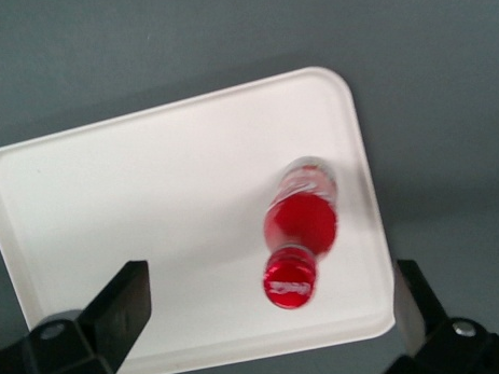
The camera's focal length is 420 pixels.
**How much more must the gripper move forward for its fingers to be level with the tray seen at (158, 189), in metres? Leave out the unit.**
0.240

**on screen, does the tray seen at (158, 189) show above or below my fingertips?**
Above.

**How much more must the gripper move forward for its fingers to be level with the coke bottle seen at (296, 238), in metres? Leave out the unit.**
0.092

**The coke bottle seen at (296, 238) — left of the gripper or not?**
Nope.

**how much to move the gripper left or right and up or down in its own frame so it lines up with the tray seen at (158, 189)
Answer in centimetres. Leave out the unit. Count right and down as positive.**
[-12.1, 3.9]

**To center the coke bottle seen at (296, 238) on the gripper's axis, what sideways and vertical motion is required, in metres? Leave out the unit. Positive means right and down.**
[0.011, 0.027]

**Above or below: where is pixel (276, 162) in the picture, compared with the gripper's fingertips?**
Above.

